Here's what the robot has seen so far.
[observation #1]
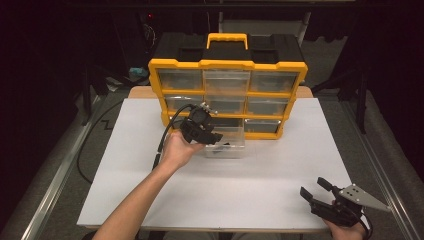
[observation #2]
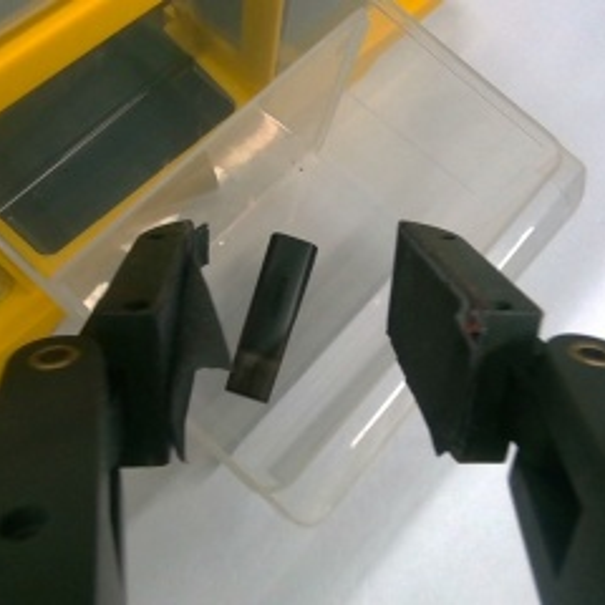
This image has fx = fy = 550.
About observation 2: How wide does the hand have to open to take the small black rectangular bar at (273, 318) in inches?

0.7 in

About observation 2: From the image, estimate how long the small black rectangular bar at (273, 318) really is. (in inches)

2.4 in

